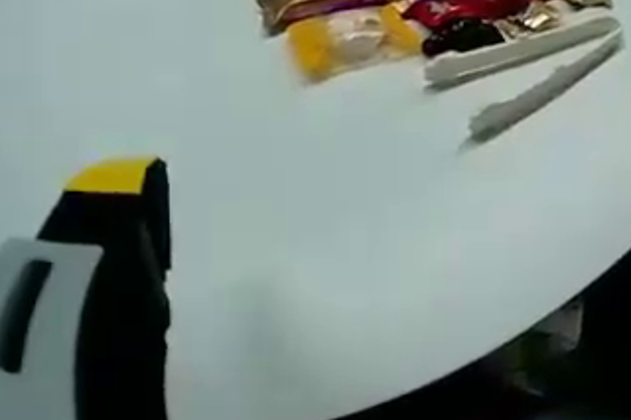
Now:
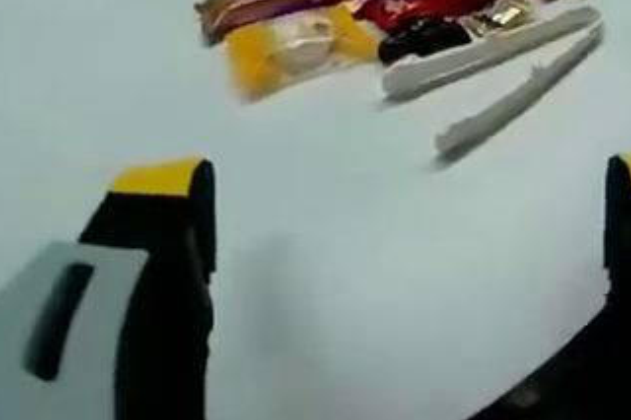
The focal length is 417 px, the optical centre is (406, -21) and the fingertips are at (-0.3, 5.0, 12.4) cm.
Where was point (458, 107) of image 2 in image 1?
[489, 98]
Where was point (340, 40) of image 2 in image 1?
[389, 35]
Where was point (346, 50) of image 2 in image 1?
[394, 44]
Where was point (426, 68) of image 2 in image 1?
[464, 62]
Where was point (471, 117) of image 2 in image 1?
[500, 104]
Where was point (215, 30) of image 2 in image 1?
[277, 22]
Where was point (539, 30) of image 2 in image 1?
[565, 35]
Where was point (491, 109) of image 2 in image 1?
[517, 100]
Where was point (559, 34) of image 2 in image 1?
[582, 39]
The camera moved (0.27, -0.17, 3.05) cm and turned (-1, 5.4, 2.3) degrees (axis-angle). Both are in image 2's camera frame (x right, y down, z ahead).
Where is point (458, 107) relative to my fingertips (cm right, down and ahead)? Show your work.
In image 1: (489, 98)
Lens distortion: small
With the camera's turn undone = (489, 98) rotated by (1, -5.4, -2.3) degrees = (453, 86)
Shift in y = 86 − 107 = -21 px
Pixels from centre = 86 − (-21) = 107 px
Depth = (focal length × move down − pixels from centre × move ahead) ÷ shift = (417 × (-0.17) − 107 × 3.05) ÷ (-21) = (-70.89 − 326.35) ÷ (-21) = -397.24 ÷ (-21) = 18.9 cm
Right of the camera ≈ 2.4 cm
Down from the camera ≈ 6.0 cm
From the fingertips = (right, down, depth) − fingertips = (2.4, 6.0, 18.9) − (-0.3, 5.0, 12.4) = (2.7, 1.0, 6.5) cm
Between the fingers? no
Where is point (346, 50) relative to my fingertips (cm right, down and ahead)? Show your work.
In image 1: (394, 44)
Lens distortion: small
With the camera's turn undone = (394, 44) rotated by (1, -5.4, -2.3) degrees = (357, 38)
Shift in y = 38 − 50 = -12 px
Pixels from centre = 38 − (-21) = 59 px
Depth = (focal length × move down − pixels from centre × move ahead) ÷ shift = (417 × (-0.17) − 59 × 3.05) ÷ (-12) = (-70.89 − 179.95) ÷ (-12) = -250.84 ÷ (-12) = 20.9 cm
Right of the camera = (x − centre x) × depth ÷ focal length = (346 − 406) × 20.9 ÷ 417 = -3.0 cm
Down from the camera = (y − centre y) × depth ÷ focal length = (50 − (-21)) × 20.9 ÷ 417 = 3.6 cm
From the fingertips = (right, down, depth) − fingertips = (-3.0, 3.6, 20.9) − (-0.3, 5.0, 12.4) = (-2.7, -1.4, 8.5) cm
Between the fingers? no
